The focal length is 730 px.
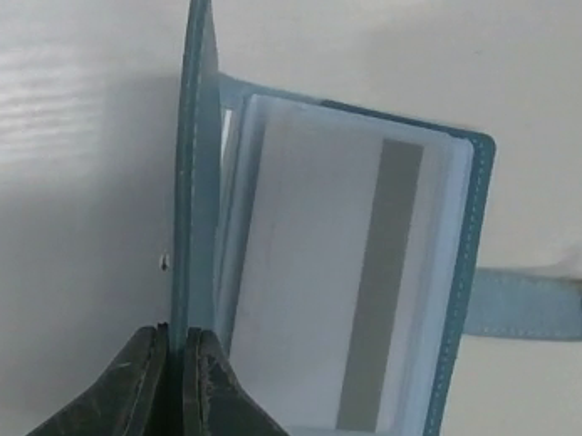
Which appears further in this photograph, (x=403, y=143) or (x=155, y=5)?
(x=403, y=143)

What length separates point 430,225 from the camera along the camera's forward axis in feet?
0.744

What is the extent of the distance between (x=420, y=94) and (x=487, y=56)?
2.7cm

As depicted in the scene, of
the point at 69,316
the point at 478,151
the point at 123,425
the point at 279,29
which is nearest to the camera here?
the point at 123,425

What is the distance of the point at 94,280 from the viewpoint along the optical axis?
0.195 meters

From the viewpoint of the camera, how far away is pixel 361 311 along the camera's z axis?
219 millimetres

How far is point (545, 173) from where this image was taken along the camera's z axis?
25.1 centimetres

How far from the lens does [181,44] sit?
202 millimetres

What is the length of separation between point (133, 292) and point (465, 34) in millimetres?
130

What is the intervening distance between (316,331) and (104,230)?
2.68 inches

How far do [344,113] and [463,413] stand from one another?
0.349ft

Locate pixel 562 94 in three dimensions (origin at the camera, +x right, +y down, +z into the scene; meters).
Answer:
(0.088, -0.040, 0.252)

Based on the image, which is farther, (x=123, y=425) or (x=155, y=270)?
(x=155, y=270)

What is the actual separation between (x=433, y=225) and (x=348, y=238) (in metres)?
0.028

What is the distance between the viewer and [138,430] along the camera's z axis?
8.8cm

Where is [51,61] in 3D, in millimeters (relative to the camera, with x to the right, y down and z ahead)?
(-64, -42, 189)

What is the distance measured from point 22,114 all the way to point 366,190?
0.100 m

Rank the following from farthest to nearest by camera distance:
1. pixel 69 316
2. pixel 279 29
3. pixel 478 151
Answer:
pixel 478 151 > pixel 279 29 > pixel 69 316

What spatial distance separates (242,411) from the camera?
96 mm

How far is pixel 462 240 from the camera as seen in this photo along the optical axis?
0.232m

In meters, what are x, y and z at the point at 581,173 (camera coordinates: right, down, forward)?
(0.096, -0.014, 0.257)

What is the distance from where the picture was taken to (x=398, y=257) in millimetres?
223
